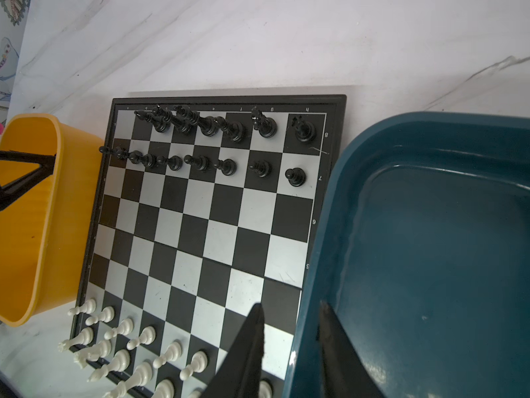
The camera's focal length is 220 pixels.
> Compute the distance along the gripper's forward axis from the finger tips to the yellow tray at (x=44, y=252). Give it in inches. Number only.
5.4
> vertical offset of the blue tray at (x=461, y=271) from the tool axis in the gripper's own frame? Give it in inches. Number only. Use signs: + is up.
-1.5
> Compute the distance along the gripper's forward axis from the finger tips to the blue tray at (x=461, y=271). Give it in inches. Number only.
2.3
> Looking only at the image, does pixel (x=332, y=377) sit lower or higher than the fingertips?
lower
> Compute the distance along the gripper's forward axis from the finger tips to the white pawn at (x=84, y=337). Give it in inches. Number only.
4.2
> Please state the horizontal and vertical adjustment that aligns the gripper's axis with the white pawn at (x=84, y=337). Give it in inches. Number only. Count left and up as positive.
9.8, -7.4
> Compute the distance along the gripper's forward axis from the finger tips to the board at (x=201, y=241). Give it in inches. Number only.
4.8
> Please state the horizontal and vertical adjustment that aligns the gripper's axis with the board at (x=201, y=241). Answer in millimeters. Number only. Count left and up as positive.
88, -61
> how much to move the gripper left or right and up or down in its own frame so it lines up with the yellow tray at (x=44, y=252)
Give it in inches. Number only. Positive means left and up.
10.9, -3.5
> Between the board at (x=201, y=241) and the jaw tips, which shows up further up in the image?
the board at (x=201, y=241)
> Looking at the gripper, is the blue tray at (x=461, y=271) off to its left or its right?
right
